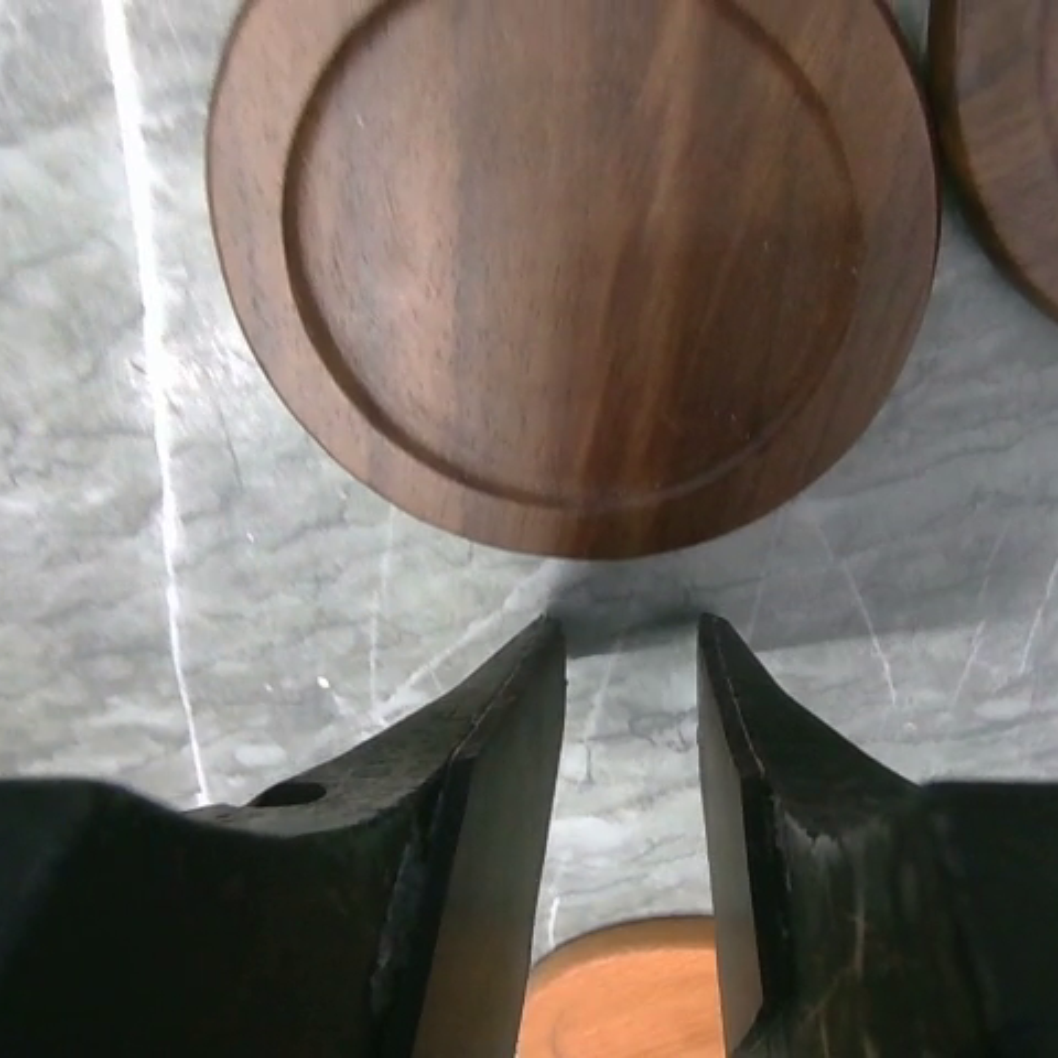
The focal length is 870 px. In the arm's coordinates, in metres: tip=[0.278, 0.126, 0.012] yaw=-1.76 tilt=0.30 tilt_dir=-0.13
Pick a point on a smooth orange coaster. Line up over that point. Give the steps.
Smooth orange coaster: pixel (627, 990)
Spot straight below the gripper: (629, 630)
Gap right in the image ≈ -0.003 m
Gap up in the image ≈ -0.108 m
Image right, in the arm's axes = (cos(yaw), sin(yaw)) = (cos(-1.76), sin(-1.76)) = (-0.188, -0.982)
Image up, in the arm's axes = (-sin(yaw), cos(yaw)) = (0.982, -0.188)
Move = gap right × image right + gap up × image up = -0.003 × (-0.188, -0.982) + (-0.108) × (0.982, -0.188) = (-0.105, 0.023) m
New position = tip + move = (0.278, 0.126) + (-0.105, 0.023) = (0.173, 0.149) m
Length of the move = √((-0.105)² + 0.023²) = 0.107 m
Already lined up (within 0.02 m)? 0.107 ≥ 0.02, so no
